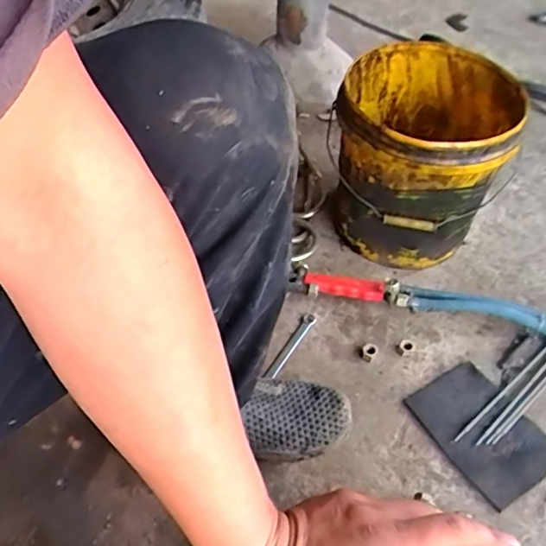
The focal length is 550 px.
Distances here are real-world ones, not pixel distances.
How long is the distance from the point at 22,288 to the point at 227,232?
0.422ft

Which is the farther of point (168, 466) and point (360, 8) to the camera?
point (360, 8)

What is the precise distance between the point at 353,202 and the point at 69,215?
2.068 feet

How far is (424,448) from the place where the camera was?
691 mm

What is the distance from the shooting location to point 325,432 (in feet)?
2.095

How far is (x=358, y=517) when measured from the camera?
0.336 metres

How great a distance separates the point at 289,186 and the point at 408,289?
1.507ft

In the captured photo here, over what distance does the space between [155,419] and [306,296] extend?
1.836ft

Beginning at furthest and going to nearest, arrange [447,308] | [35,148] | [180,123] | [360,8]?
[360,8], [447,308], [180,123], [35,148]

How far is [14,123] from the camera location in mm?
204

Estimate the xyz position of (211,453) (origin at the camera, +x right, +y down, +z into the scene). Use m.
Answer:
(-0.033, 0.098, 0.298)

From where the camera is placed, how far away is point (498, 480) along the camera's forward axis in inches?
25.96

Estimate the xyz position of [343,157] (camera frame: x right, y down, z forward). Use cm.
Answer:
(10.4, -17.0, 81.3)

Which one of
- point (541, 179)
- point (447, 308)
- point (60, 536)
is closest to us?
point (60, 536)

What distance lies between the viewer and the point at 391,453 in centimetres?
69.6

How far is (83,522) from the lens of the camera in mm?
642

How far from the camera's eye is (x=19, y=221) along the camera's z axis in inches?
9.47

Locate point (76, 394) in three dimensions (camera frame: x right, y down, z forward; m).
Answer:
(-0.103, 0.064, 0.288)

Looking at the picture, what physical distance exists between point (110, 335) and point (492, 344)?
2.155ft

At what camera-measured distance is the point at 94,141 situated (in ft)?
0.778

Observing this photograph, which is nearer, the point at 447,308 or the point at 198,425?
the point at 198,425

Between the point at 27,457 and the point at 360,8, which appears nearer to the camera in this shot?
the point at 27,457

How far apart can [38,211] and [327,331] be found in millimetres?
604
